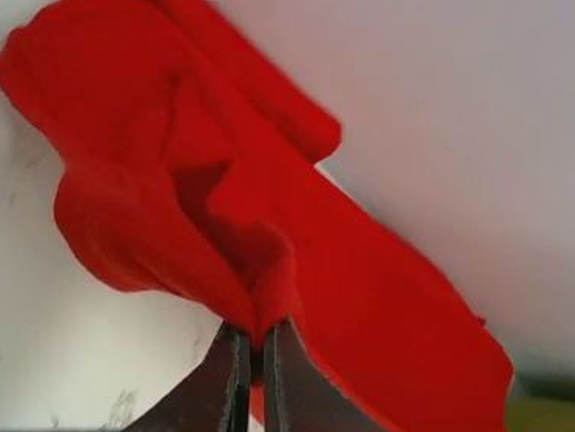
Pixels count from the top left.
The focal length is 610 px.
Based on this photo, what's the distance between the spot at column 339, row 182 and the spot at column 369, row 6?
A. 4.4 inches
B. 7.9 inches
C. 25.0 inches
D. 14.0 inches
B.
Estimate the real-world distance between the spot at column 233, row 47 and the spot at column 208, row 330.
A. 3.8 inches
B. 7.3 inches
B.
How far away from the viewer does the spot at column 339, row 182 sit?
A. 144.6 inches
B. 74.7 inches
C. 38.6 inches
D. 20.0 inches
D.
